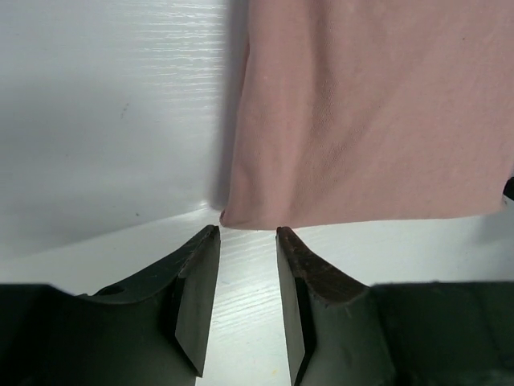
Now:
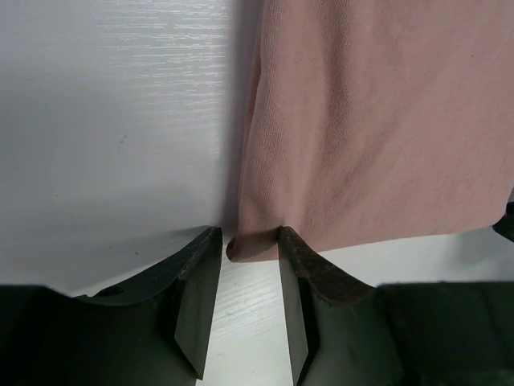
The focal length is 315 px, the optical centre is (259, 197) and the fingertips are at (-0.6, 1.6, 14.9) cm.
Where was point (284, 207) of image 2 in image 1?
[274, 177]
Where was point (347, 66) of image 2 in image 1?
[331, 43]
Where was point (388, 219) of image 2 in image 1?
[378, 198]
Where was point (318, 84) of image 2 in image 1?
[304, 61]
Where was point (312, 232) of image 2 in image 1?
[303, 204]
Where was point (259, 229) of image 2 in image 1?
[250, 199]
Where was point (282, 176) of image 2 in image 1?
[270, 147]
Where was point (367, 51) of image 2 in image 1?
[351, 29]
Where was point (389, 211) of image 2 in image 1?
[382, 190]
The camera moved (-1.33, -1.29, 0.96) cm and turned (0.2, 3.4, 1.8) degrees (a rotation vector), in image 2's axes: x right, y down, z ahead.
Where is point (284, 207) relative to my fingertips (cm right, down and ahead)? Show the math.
Same point in image 1: (274, 177)
Lens distortion: small
Corrected for the turn = (274, 177) rotated by (-0.2, -3.4, -1.8) degrees = (255, 178)
Shift in x = 255 - 284 = -29 px
Pixels from centre = 255 - 259 = -4 px
Depth = (focal length * move right - pixels from centre * move ahead) / shift = (315 * (-1.33) - (-4) * 0.96) / (-29) = (-418.95 - (-3.84)) / (-29) = -415.11 / (-29) = 14.3 cm
Right of the camera = (x - centre x) * depth / focal length = (284 - 259) * 14.3 / 315 = 1.1 cm
Down from the camera = (y - centre y) * depth / focal length = (207 - 197) * 14.3 / 315 = 0.5 cm
From the fingertips = (right, down, depth) - fingertips = (1.1, 0.5, 14.3) - (-0.6, 1.6, 14.9) = (1.7, -1.1, -0.6) cm
Between the fingers? maybe
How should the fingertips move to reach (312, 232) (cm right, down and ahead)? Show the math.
Same point in image 1: (303, 204)
Lens distortion: small
Corrected for the turn = (303, 204) rotated by (-0.2, -3.4, -1.8) degrees = (284, 204)
Shift in x = 284 - 312 = -28 px
Pixels from centre = 284 - 259 = 25 px
Depth = (focal length * move right - pixels from centre * move ahead) / shift = (315 * (-1.33) - 25 * 0.96) / (-28) = (-418.95 - 24) / (-28) = -442.95 / (-28) = 15.8 cm
Right of the camera = (x - centre x) * depth / focal length = (312 - 259) * 15.8 / 315 = 2.7 cm
Down from the camera = (y - centre y) * depth / focal length = (232 - 197) * 15.8 / 315 = 1.8 cm
From the fingertips = (right, down, depth) - fingertips = (2.7, 1.8, 15.8) - (-0.6, 1.6, 14.9) = (3.3, 0.2, 0.9) cm
Between the fingers? maybe
